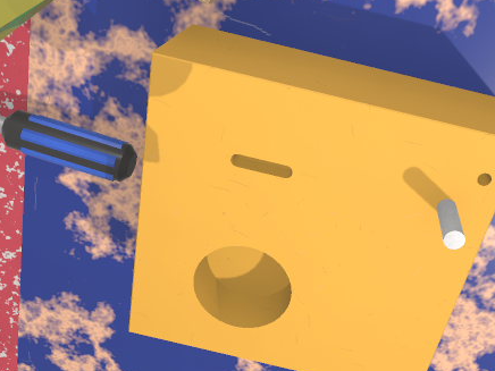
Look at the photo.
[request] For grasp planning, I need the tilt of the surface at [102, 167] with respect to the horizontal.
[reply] 8°.
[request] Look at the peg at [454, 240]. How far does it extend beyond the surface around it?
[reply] 2.3cm.
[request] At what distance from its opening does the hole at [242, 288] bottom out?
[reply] 2.2cm.
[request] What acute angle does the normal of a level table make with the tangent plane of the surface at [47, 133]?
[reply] 37°.
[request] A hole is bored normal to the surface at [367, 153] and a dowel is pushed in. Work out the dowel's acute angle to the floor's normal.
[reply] 0°.
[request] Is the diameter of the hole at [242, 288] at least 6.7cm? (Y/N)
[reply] N.
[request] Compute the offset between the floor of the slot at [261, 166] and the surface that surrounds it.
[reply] 0.8cm.
